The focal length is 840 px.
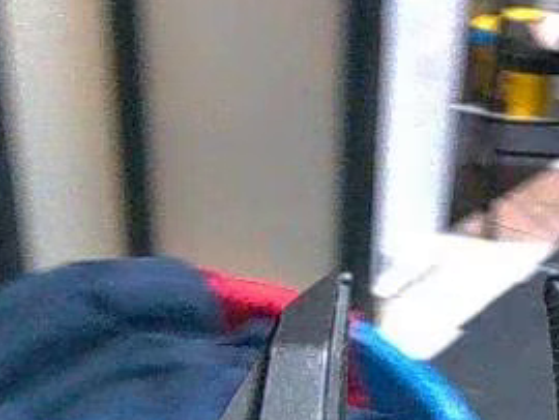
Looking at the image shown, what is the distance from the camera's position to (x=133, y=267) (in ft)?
1.419

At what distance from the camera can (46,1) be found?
91.0 cm

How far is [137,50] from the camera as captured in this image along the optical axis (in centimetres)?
105.5

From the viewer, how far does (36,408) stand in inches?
14.97

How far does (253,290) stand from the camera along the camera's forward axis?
0.448m

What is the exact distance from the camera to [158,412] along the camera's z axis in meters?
0.346

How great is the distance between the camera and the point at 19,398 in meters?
0.391

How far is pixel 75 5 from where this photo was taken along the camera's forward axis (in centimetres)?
95.9

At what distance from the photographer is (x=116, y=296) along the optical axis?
0.419m
